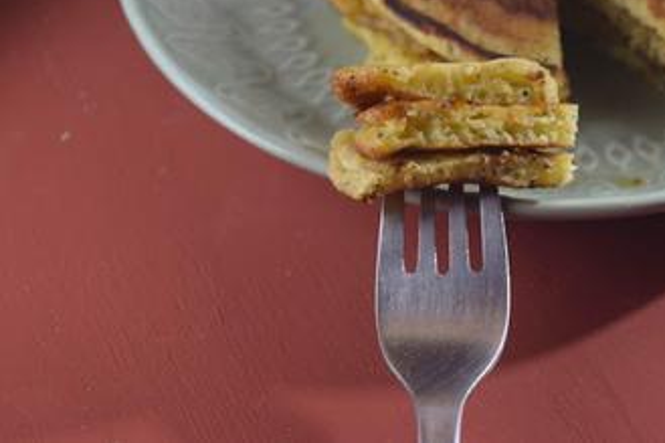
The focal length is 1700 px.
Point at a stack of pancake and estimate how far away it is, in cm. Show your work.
Position in the image: (451, 128)
Endpoints: (336, 134), (577, 124)
Apparent size = sqrt((577 - 336)**2 + (134 - 124)**2) = 241 px
Physical size ~ 4.6 cm
Depth = focal length * physical size / apparent size = 1700 * 4.6 / 241 = 32.4 cm
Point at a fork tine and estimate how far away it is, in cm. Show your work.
Position in the image: (457, 231)
Endpoints: (457, 185), (459, 272)
Apparent size = sqrt((459 - 457)**2 + (272 - 185)**2) = 87 px
Physical size ~ 1.7 cm
Depth = focal length * physical size / apparent size = 1700 * 1.7 / 87 = 33.2 cm
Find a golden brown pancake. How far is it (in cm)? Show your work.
Position in the image: (441, 168)
Endpoints: (330, 170), (573, 168)
Apparent size = sqrt((573 - 330)**2 + (170 - 168)**2) = 243 px
Physical size ~ 4.7 cm
Depth = focal length * physical size / apparent size = 1700 * 4.7 / 243 = 32.9 cm
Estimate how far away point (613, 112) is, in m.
0.404
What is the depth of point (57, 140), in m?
0.410
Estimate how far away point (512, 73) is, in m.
0.324
